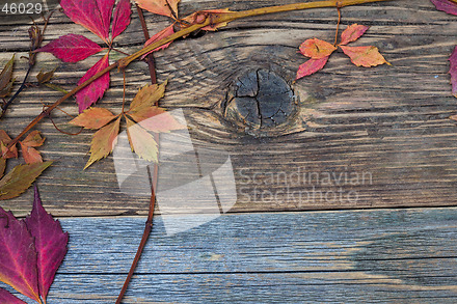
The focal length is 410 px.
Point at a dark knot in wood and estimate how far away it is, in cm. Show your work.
Position in the image: (260, 103)
Opposite edges: (226, 100), (295, 106)
Apparent span = √((295 − 226)² + (106 − 100)²) = 69 px
True span ≈ 3.5 cm
Depth = focal length × true span / apparent span = 410 × 3.5 / 69 = 20.8 cm
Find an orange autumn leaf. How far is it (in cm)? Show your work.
Position in the image: (364, 55)
Opposite edges: (340, 47), (388, 63)
Apparent span = √((388 − 340)² + (63 − 47)²) = 51 px
True span ≈ 2.6 cm
Depth = focal length × true span / apparent span = 410 × 2.6 / 51 = 20.9 cm
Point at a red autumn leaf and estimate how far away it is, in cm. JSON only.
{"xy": [46, 244], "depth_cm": 21.0}
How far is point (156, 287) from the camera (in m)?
0.213
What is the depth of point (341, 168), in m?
0.212
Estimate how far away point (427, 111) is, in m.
0.211
